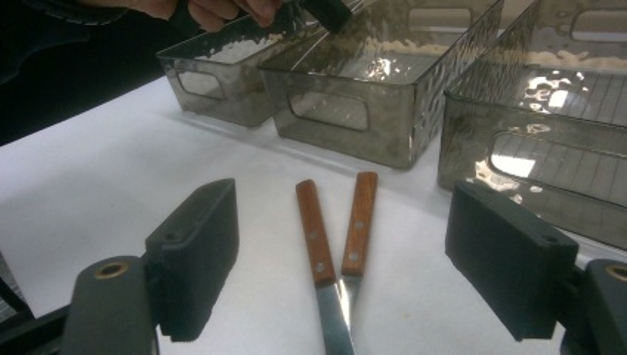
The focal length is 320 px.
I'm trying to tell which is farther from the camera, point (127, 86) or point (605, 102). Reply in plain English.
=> Point (127, 86) is farther.
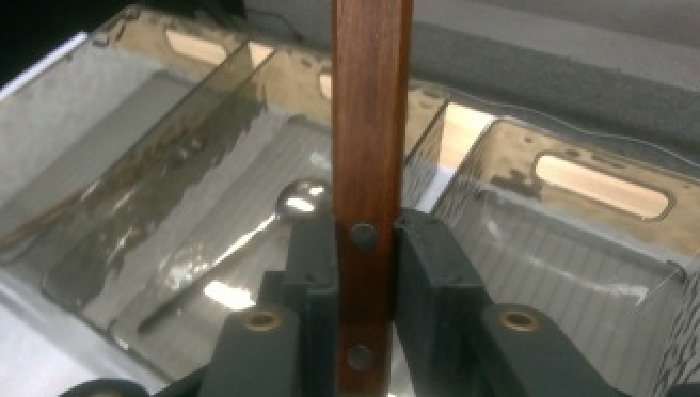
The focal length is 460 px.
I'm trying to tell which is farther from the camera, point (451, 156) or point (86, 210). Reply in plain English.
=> Point (451, 156) is farther.
